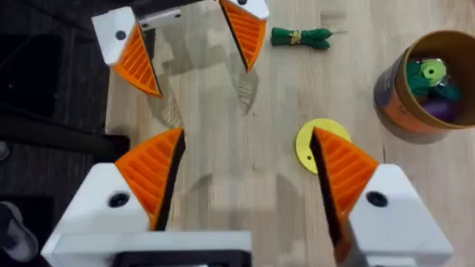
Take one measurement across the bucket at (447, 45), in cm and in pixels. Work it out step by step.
Actual size ≈ 13.8 cm
Edges: (424, 35), (424, 132)
Size in pixels = 132 - 35 = 97 px
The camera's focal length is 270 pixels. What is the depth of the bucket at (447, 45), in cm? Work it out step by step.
Distance from the camera = focal length × actual size / size in pixels = 270 × 13.8 / 97 = 38.4 cm
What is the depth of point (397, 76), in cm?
37.9
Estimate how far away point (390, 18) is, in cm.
49.0
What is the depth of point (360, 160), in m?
0.145
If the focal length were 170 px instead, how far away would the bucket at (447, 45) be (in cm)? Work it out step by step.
Distance from the camera = focal length × actual size / size in pixels = 170 × 13.8 / 97 = 24.2 cm
